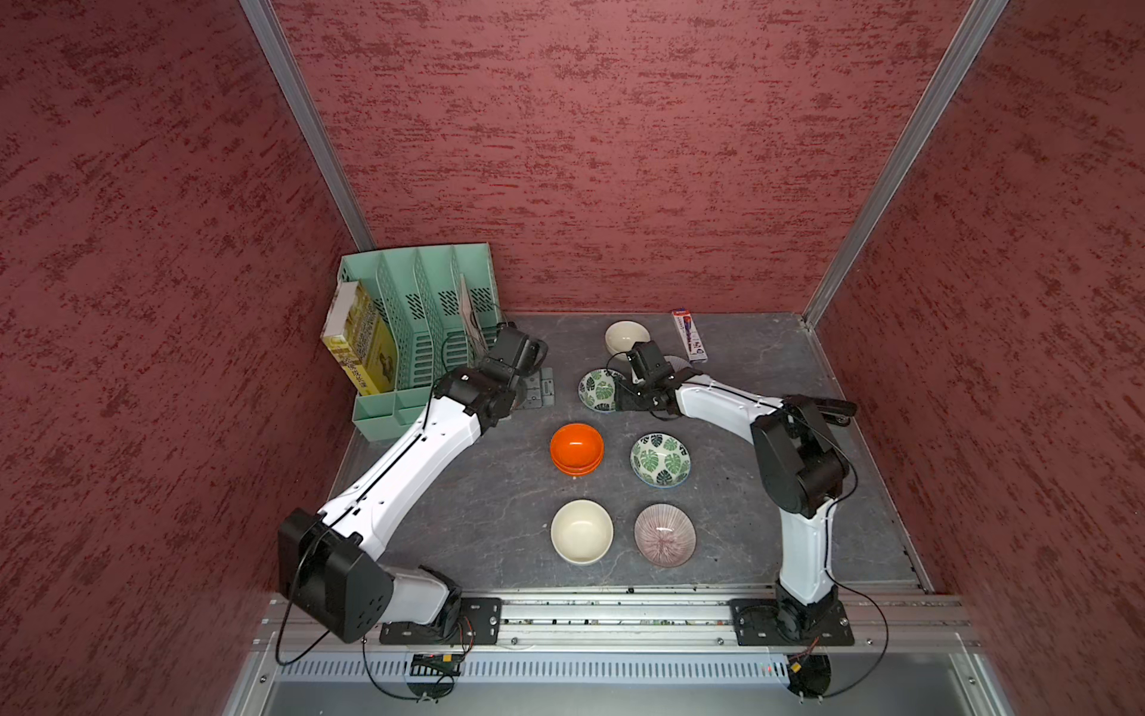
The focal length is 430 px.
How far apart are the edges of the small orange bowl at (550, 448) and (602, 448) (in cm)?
11.2
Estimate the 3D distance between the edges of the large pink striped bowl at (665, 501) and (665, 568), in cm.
11.8
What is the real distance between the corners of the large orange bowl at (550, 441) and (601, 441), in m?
0.110
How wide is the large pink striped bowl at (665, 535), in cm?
11.6
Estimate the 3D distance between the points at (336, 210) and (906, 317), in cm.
126.2
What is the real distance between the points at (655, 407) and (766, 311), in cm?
66.8
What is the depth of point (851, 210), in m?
1.020
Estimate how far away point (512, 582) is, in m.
0.799
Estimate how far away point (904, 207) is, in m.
0.916
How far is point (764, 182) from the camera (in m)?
0.961
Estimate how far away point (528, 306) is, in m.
1.261
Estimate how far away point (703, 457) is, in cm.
95.9
